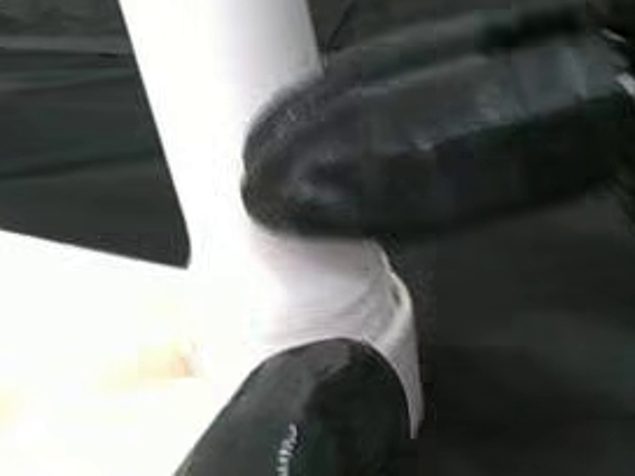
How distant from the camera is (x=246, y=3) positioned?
0.578 ft

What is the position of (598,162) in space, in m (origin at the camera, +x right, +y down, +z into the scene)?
(0.043, -0.012, 0.144)

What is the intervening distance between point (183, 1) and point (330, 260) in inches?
2.15

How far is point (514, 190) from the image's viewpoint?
5.93 inches

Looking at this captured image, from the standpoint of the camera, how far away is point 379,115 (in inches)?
6.00

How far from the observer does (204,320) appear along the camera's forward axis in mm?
203

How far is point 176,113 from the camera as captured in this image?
7.30 inches

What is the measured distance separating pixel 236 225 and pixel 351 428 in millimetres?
109

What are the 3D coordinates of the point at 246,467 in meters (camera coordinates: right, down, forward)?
(-0.005, 0.017, 0.069)

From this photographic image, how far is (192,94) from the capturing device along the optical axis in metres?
0.182

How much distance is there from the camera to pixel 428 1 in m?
0.494

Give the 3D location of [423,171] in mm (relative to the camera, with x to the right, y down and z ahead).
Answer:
(17, -10, 150)

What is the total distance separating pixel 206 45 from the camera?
177mm

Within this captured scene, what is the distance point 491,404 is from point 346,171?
0.099m

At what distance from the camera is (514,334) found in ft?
0.827
